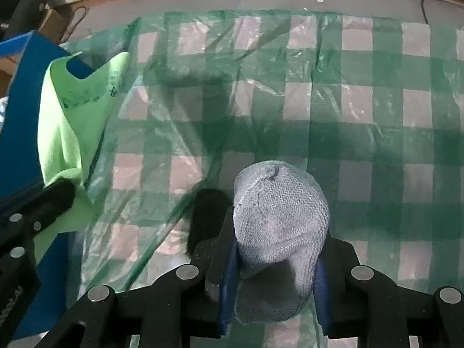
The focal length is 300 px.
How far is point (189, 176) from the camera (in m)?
0.258
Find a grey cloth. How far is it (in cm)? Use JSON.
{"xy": [280, 204], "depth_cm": 9.1}
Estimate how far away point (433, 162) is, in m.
0.238
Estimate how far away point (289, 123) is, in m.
0.262
